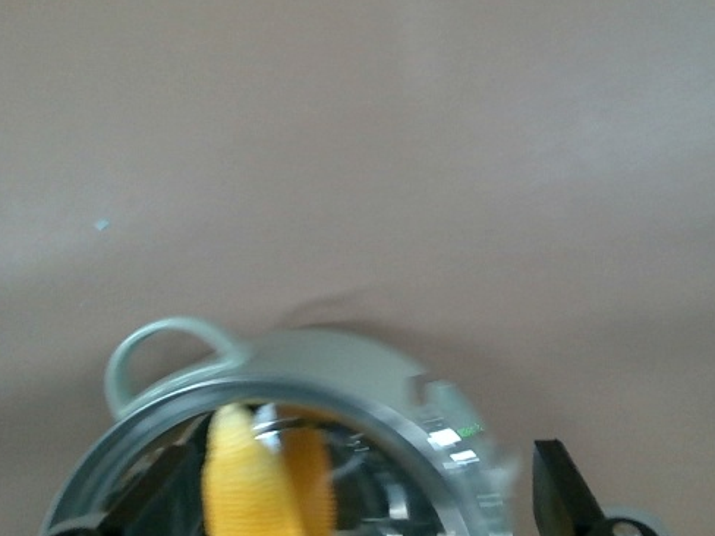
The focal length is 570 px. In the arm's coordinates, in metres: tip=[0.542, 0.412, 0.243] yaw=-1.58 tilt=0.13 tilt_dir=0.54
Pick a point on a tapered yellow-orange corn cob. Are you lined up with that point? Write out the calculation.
Tapered yellow-orange corn cob: pixel (249, 519)
Going straight down, the gripper lands at: (411, 324)
Error right in the image ≈ -0.066 m
Error up in the image ≈ -0.066 m
Image right, in the arm's axes = (cos(yaw), sin(yaw)) = (cos(-1.58), sin(-1.58)) = (-0.009, -1.000)
Image up, in the arm's axes = (-sin(yaw), cos(yaw)) = (1.000, -0.009)
Move = error right × image right + error up × image up = -0.066 × (-0.009, -1.000) + (-0.066) × (1.000, -0.009) = (-0.065, 0.067) m
Goal = tip + move = (0.542, 0.412) + (-0.065, 0.067) = (0.477, 0.479) m
Length of the move = √((-0.065)² + 0.067²) = 0.093 m
Lined up (within 0.02 m)? 0.093 ≥ 0.02, so no
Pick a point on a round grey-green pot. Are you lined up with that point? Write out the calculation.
Round grey-green pot: pixel (359, 380)
Going straight down, the gripper lands at: (411, 324)
Error right in the image ≈ -0.022 m
Error up in the image ≈ -0.013 m
Image right, in the arm's axes = (cos(yaw), sin(yaw)) = (cos(-1.58), sin(-1.58)) = (-0.009, -1.000)
Image up, in the arm's axes = (-sin(yaw), cos(yaw)) = (1.000, -0.009)
Move = error right × image right + error up × image up = -0.022 × (-0.009, -1.000) + (-0.013) × (1.000, -0.009) = (-0.013, 0.022) m
Goal = tip + move = (0.542, 0.412) + (-0.013, 0.022) = (0.529, 0.434) m
Length of the move = √((-0.013)² + 0.022²) = 0.026 m
Lined up (within 0.02 m)? 0.026 ≥ 0.02, so no
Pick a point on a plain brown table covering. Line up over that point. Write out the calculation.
Plain brown table covering: pixel (403, 79)
Going straight down, the gripper lands at: (411, 324)
Error right in the image ≈ -0.003 m
Error up in the image ≈ 0.172 m
Image right, in the arm's axes = (cos(yaw), sin(yaw)) = (cos(-1.58), sin(-1.58)) = (-0.009, -1.000)
Image up, in the arm's axes = (-sin(yaw), cos(yaw)) = (1.000, -0.009)
Move = error right × image right + error up × image up = -0.003 × (-0.009, -1.000) + 0.172 × (1.000, -0.009) = (0.172, 0.001) m
Goal = tip + move = (0.542, 0.412) + (0.172, 0.001) = (0.714, 0.413) m
Length of the move = √(0.172² + 0.001²) = 0.172 m
Lined up before the move (within 0.02 m)? 0.172 ≥ 0.02, so no
